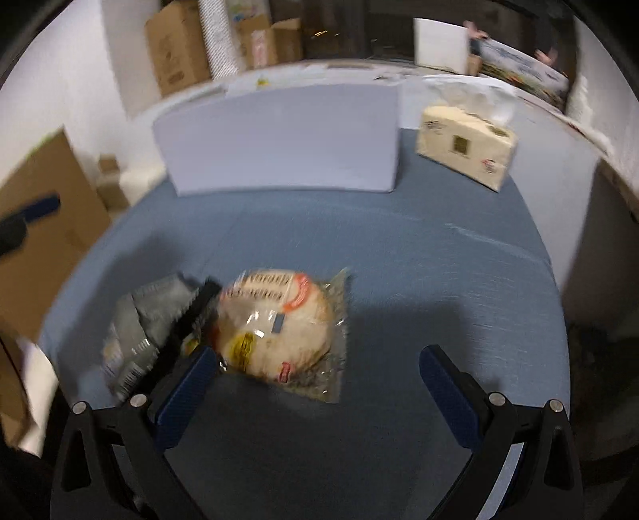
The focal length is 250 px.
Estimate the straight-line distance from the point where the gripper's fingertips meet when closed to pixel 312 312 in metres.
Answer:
0.023

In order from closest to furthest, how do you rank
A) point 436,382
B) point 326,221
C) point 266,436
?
point 436,382 < point 266,436 < point 326,221

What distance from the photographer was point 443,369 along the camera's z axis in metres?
0.083

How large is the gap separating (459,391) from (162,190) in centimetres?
42.9

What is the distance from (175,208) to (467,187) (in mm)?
382

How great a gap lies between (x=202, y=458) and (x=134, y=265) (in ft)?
0.699

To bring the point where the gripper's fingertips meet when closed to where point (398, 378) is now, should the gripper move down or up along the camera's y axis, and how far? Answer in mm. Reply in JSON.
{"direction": "down", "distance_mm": 26}

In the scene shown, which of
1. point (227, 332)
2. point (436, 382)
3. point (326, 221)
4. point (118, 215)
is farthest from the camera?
point (118, 215)

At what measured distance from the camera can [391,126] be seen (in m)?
0.185

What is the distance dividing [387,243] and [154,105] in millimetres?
802

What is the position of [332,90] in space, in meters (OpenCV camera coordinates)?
(0.015, -0.160, 0.166)

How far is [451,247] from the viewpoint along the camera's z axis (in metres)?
0.195

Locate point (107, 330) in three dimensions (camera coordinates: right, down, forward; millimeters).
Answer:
(-201, 52, 171)

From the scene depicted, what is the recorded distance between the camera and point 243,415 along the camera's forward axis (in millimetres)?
129

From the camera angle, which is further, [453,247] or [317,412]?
[453,247]

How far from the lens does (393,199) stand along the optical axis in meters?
0.242

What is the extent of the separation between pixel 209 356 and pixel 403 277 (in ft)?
0.478

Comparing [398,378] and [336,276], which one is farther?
[336,276]

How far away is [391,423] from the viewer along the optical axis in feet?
0.389

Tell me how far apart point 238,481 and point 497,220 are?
0.330 metres

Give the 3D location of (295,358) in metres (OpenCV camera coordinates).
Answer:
(-0.011, 0.045, 0.130)

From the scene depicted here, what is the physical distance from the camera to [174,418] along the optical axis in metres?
0.064

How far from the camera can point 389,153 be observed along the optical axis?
20.8cm

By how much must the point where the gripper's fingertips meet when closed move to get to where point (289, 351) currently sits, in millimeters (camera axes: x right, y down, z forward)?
(-15, 5, 3)

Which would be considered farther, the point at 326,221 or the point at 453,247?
the point at 326,221

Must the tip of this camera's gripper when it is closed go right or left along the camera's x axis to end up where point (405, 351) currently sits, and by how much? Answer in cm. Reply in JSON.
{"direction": "right", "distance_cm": 5.7}

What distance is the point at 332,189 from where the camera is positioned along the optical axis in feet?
0.844
